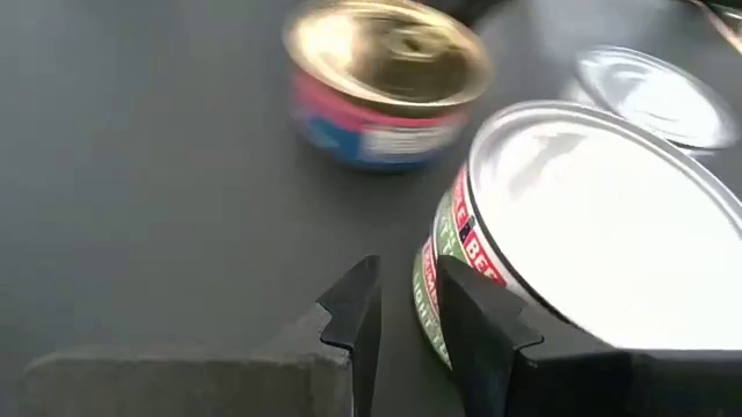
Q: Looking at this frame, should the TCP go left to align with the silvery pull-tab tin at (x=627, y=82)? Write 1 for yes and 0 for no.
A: 0
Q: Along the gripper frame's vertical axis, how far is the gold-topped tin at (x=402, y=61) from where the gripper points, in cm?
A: up 6.1
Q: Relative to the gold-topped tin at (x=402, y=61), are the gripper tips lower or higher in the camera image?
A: lower
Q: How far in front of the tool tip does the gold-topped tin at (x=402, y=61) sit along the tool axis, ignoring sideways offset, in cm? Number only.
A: 8.0
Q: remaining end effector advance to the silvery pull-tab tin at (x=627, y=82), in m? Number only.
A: 0.123
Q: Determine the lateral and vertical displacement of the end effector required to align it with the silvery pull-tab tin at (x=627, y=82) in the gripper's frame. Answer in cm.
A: right 13.1, up 5.2
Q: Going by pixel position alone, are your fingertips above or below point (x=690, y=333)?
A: above
